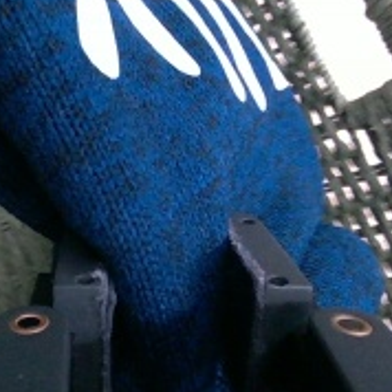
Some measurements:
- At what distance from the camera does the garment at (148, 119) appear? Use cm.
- around 9.3 centimetres
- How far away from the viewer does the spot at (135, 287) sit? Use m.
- around 0.084 metres
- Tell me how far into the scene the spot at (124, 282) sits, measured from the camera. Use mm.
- around 84 millimetres
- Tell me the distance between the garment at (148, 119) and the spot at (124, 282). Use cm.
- around 3.2 centimetres
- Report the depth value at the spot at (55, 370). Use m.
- around 0.059 metres
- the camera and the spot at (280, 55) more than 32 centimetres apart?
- no
